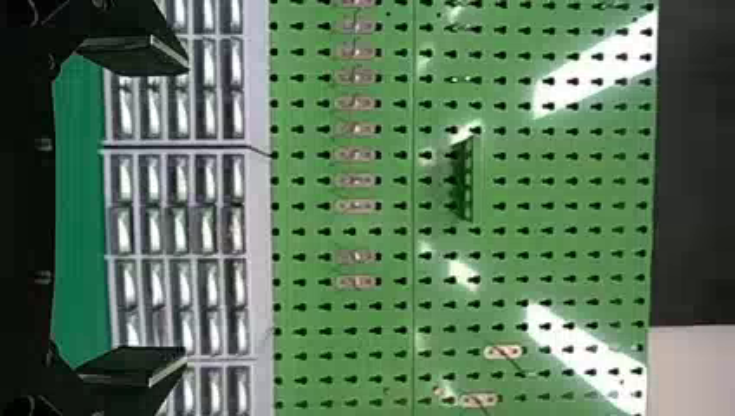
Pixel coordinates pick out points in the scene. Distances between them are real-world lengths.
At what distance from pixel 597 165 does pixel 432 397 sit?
578mm

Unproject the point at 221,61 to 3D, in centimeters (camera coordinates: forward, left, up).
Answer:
(56.9, 22.7, 23.0)

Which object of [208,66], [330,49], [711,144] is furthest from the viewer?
[711,144]

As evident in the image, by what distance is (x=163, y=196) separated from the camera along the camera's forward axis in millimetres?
567

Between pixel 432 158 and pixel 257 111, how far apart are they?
33.8 cm

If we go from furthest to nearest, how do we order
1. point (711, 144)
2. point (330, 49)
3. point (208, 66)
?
1. point (711, 144)
2. point (330, 49)
3. point (208, 66)

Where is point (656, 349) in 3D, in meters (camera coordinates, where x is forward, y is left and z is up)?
(0.863, -0.669, -0.321)

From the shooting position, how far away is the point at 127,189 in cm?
56.3

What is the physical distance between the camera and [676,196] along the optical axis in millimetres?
837

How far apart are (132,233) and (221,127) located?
21.0 centimetres

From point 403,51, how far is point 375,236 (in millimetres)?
371

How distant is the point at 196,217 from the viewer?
56.6 centimetres

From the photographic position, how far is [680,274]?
33.35 inches

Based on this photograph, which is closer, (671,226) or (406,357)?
(406,357)

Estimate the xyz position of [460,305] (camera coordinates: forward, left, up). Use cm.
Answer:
(75.3, -18.3, -19.0)

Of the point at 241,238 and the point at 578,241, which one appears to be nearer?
the point at 241,238

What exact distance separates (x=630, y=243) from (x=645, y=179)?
0.137 m

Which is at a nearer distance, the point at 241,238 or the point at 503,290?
the point at 241,238

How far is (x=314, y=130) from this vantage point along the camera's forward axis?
0.729 meters

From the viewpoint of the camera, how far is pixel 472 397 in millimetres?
762

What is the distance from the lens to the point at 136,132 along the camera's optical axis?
0.569 meters

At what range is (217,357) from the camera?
585 millimetres

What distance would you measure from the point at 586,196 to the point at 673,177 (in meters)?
0.262
